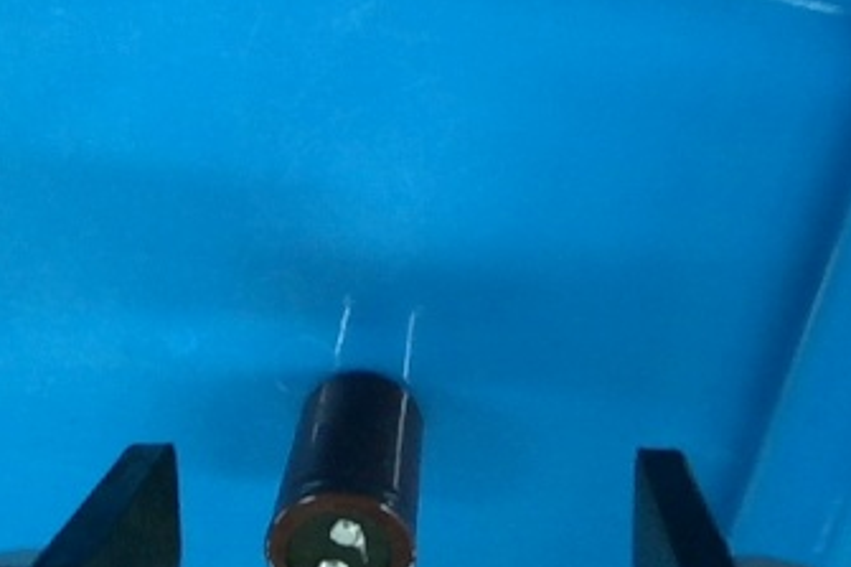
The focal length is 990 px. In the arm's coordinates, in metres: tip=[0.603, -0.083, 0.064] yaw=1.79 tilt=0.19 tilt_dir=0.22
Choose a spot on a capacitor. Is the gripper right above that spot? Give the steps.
Capacitor: at (341, 542)
Where the gripper would land: (420, 336)
Error right in the image ≈ -0.014 m
Error up in the image ≈ -0.020 m
Image right, in the arm's axes = (cos(yaw), sin(yaw)) = (cos(1.79), sin(1.79)) = (-0.217, 0.976)
Image up, in the arm's axes = (-sin(yaw), cos(yaw)) = (-0.976, -0.217)
Move = error right × image right + error up × image up = -0.014 × (-0.217, 0.976) + (-0.020) × (-0.976, -0.217) = (0.023, -0.009) m
New position = tip + move = (0.603, -0.083) + (0.023, -0.009) = (0.626, -0.092) m
Length of the move = √(0.023² + (-0.009)²) = 0.025 m
Lined up (within 0.02 m)? 0.025 ≥ 0.02, so no
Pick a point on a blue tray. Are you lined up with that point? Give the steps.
Blue tray: at (97, 54)
Where the gripper would land: (420, 336)
Error right in the image ≈ -0.066 m
Error up in the image ≈ 0.068 m
Image right, in the arm's axes = (cos(yaw), sin(yaw)) = (cos(1.79), sin(1.79)) = (-0.217, 0.976)
Image up, in the arm's axes = (-sin(yaw), cos(yaw)) = (-0.976, -0.217)
Move = error right × image right + error up × image up = -0.066 × (-0.217, 0.976) + 0.068 × (-0.976, -0.217) = (-0.052, -0.079) m
New position = tip + move = (0.603, -0.083) + (-0.052, -0.079) = (0.551, -0.162) m
Length of the move = √((-0.052)² + (-0.079)²) = 0.095 m
Lined up (within 0.02 m)? 0.095 ≥ 0.02, so no
